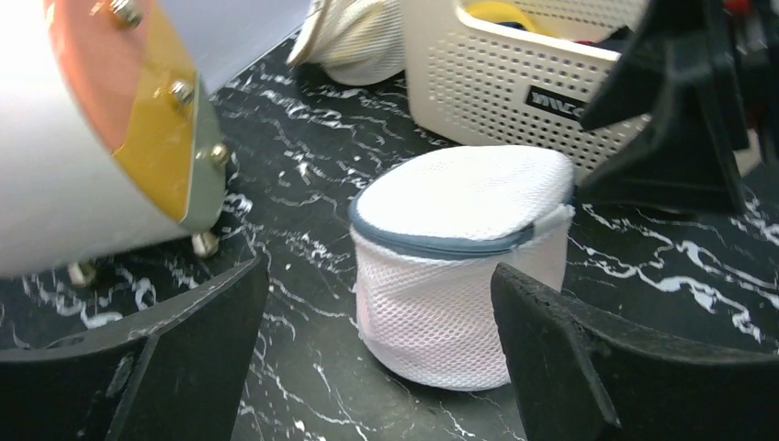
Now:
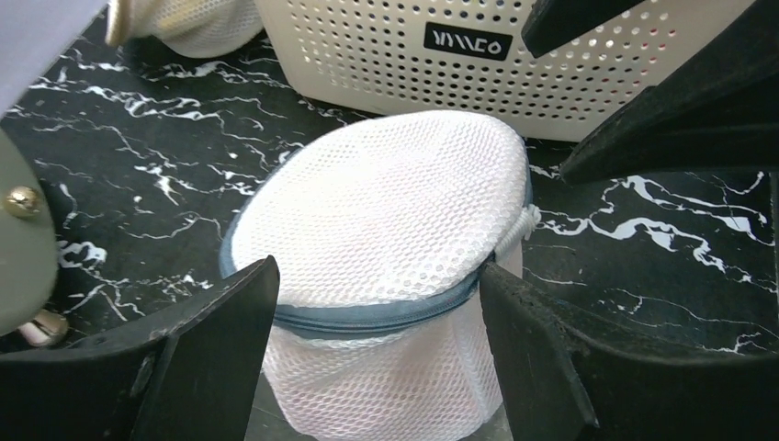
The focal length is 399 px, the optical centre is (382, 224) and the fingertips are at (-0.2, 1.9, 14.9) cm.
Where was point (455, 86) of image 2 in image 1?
[542, 137]
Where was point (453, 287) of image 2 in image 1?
[501, 237]
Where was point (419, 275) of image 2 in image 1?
[479, 226]
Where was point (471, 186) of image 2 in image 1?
[528, 187]
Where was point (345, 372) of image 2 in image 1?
[418, 287]
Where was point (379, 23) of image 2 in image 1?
[494, 80]
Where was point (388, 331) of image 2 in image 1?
[453, 255]
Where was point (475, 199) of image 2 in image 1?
[528, 193]
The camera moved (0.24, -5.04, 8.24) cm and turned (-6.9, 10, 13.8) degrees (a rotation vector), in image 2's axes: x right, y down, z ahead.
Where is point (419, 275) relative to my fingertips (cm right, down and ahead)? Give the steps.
Same point in image 1: (479, 226)
Lens distortion: small
With the camera's turn undone = (479, 226) rotated by (6.9, -10, -13.8) degrees = (401, 164)
Disparity in y = 164 - 275 = -111 px
Pixels from centre = 164 - 224 = -60 px
Depth = (focal length × move down - pixels from centre × move ahead) / disparity = (399 × (-5.04) - (-60) × 8.24) / (-111) = (-2010.96 - (-494.4)) / (-111) = -1516.56 / (-111) = 13.7 cm
Right of the camera = (x - centre x) × depth / focal length = (419 - 382) × 13.7 / 399 = 1.3 cm
Down from the camera = (y - centre y) × depth / focal length = (275 - 224) × 13.7 / 399 = 1.8 cm
Offset = (right, down, depth) - fingertips = (1.3, 1.8, 13.7) - (-0.2, 1.9, 14.9) = (1.5, -0.1, -1.2) cm
Between the fingers? maybe
